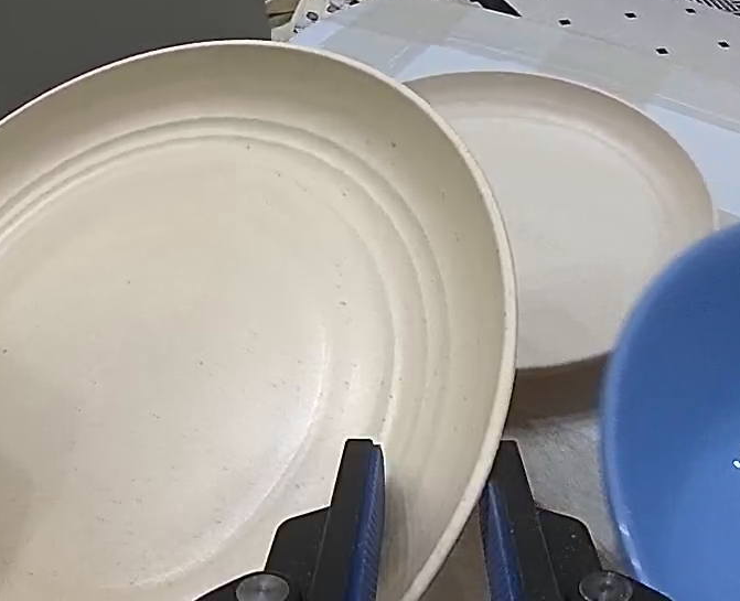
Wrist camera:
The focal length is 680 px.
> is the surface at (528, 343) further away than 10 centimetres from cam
yep
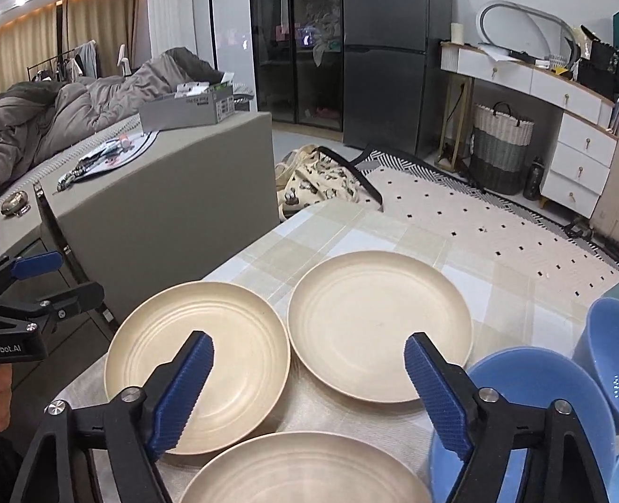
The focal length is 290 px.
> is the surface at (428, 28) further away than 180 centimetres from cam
nope
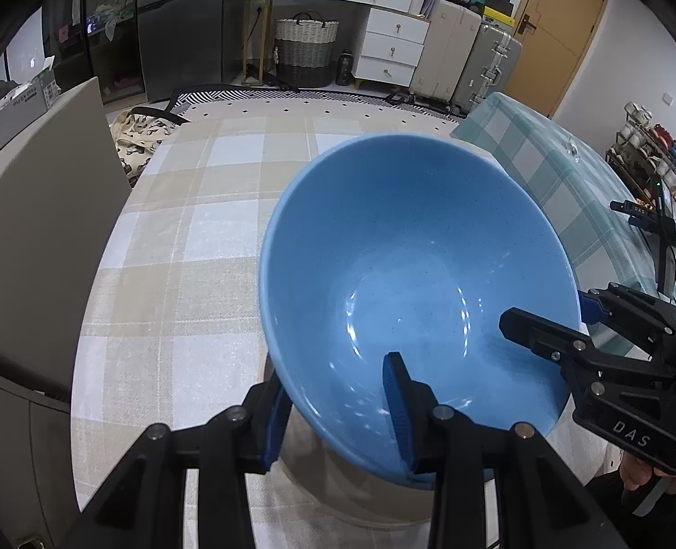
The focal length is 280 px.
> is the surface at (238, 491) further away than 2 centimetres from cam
yep
